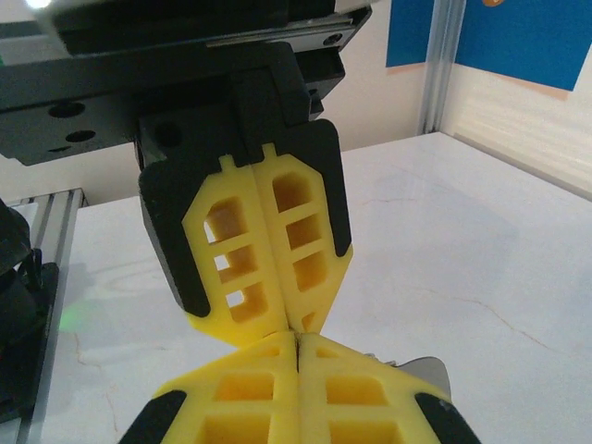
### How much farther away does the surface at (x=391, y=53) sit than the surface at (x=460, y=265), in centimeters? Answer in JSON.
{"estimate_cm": 28.7}

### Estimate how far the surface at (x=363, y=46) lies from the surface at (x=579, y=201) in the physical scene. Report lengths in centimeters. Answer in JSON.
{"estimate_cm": 44.1}

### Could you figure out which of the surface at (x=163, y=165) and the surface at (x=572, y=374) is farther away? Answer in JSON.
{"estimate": "surface at (x=572, y=374)"}

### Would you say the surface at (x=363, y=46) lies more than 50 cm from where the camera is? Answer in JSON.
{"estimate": true}

